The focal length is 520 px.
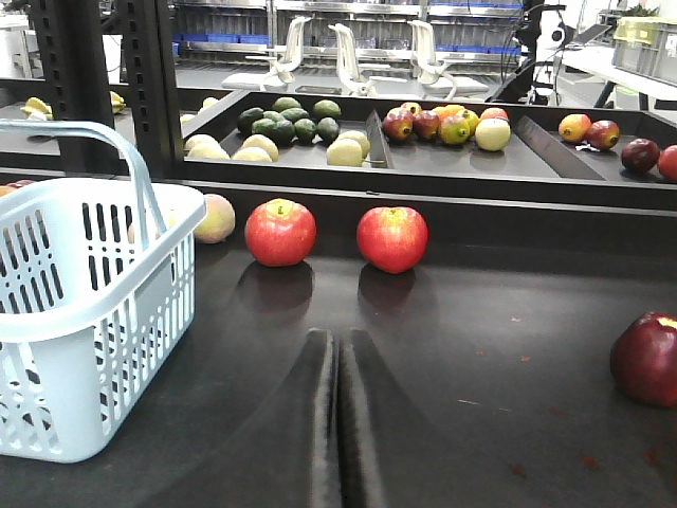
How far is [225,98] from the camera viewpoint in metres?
1.446

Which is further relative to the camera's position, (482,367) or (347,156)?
(347,156)

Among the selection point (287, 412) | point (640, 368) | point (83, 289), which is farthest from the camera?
point (83, 289)

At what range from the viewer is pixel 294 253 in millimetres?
706

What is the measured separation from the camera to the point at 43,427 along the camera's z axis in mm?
396

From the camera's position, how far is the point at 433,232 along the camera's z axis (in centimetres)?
82.4

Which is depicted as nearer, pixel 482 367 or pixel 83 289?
pixel 482 367

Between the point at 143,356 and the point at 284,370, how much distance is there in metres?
0.136

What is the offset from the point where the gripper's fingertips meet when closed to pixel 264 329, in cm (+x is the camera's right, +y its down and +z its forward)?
(-8.0, 7.4, 47.8)

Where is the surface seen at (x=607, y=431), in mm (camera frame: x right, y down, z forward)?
(244, 172, 472)

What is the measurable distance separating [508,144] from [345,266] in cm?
83.8

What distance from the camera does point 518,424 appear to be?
476 millimetres

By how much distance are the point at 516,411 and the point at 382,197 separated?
15.68 inches

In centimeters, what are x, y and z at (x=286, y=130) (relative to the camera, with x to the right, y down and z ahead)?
(-12.0, -26.5, 128.1)

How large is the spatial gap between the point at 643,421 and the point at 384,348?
0.251 metres

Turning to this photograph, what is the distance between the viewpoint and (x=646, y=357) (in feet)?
1.565

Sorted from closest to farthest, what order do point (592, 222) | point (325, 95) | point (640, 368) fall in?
point (640, 368), point (592, 222), point (325, 95)

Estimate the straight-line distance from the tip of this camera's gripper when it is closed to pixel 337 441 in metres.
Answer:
0.016

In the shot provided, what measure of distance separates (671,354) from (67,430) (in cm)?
50.4

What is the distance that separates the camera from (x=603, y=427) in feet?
1.566

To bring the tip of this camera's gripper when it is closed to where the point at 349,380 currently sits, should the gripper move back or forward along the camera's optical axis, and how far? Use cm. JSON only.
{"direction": "back", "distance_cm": 2.5}

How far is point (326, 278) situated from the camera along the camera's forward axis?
71.1cm

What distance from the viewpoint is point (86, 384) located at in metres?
0.387

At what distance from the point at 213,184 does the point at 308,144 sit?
52.4 centimetres

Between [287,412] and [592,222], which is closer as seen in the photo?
[287,412]

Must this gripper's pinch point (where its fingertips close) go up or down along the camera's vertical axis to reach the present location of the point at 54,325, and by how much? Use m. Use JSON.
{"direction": "down", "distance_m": 0.025}

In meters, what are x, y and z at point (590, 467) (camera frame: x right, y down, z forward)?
(0.211, 0.188, 0.435)
